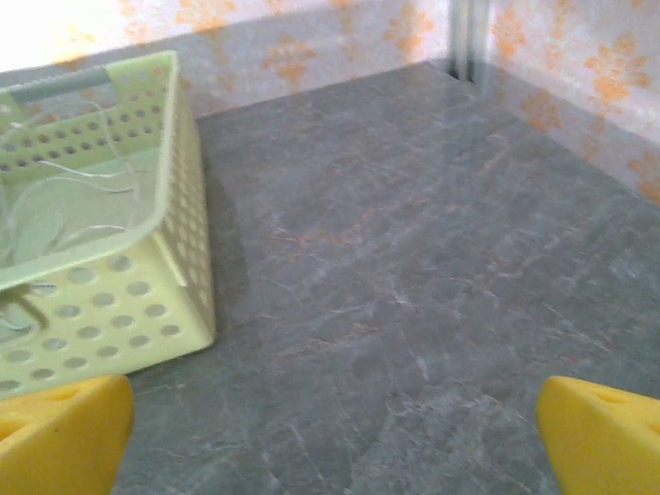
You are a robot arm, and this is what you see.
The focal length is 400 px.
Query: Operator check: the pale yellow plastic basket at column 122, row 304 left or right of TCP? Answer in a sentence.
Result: It's left for the pale yellow plastic basket at column 122, row 304.
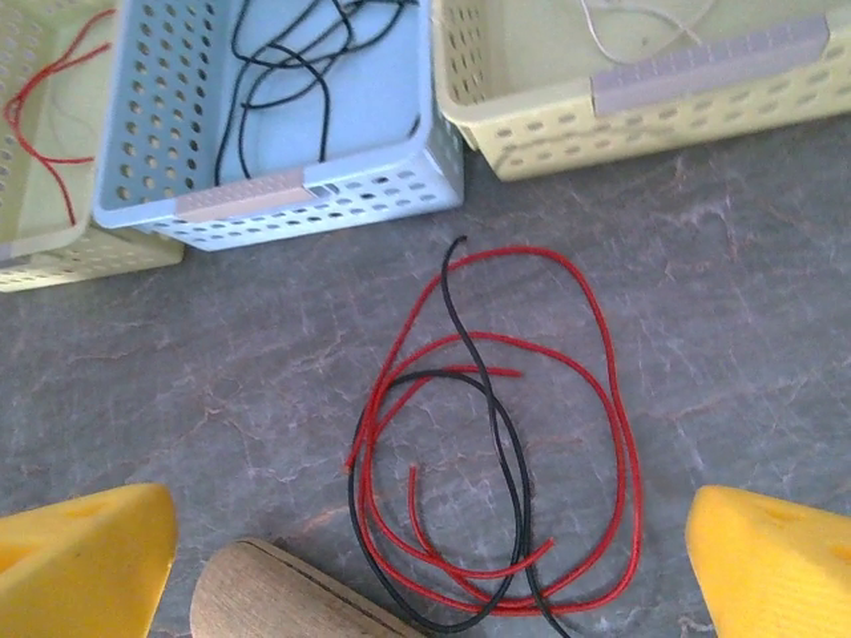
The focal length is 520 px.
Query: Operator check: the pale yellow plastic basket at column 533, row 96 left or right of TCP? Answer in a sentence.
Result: It's right for the pale yellow plastic basket at column 533, row 96.
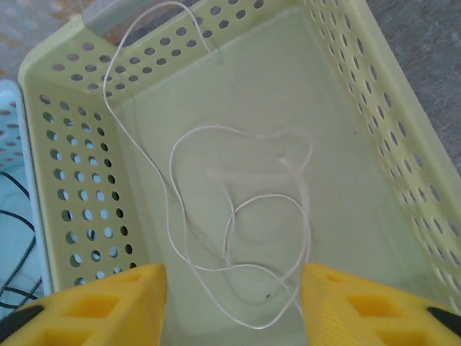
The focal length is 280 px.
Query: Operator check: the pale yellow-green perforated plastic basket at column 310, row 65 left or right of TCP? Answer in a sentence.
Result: It's right for the pale yellow-green perforated plastic basket at column 310, row 65.
